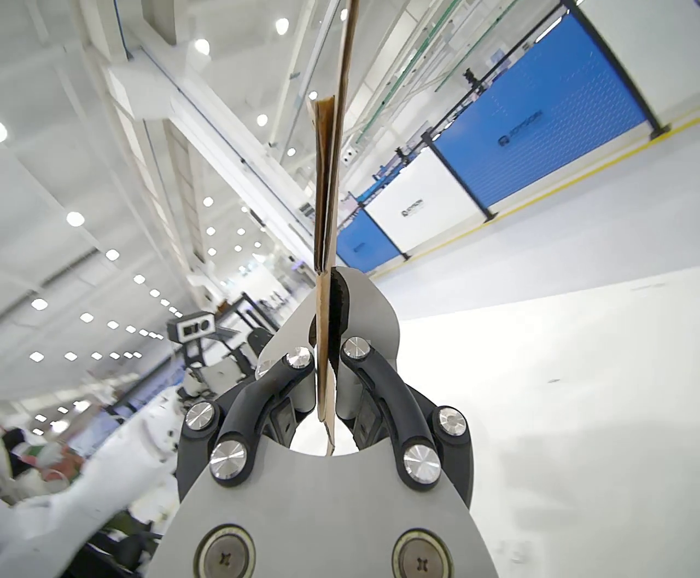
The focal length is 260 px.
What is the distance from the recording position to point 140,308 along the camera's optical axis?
5755 mm

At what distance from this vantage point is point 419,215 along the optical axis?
336.3cm

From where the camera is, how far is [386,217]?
3717mm

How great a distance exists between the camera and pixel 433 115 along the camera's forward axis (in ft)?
13.98

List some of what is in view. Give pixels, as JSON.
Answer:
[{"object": "carton", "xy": [328, 180]}]

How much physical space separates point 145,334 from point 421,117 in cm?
711.4

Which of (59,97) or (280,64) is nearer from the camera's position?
(59,97)

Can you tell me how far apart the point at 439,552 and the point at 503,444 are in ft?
0.90

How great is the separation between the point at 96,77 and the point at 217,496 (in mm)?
3887

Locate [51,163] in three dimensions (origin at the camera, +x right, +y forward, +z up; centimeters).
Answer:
(-307.9, 276.9, 135.7)

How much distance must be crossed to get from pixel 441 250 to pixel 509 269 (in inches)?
59.03

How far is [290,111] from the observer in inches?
173.61

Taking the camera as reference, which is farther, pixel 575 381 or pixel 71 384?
pixel 71 384

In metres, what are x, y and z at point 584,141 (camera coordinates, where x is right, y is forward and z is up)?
(1.964, 1.825, 1.112)

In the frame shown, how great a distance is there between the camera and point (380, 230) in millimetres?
3921

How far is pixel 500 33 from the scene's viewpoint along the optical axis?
3.23 m

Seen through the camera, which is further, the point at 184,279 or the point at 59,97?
the point at 184,279

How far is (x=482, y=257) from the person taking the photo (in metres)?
2.29
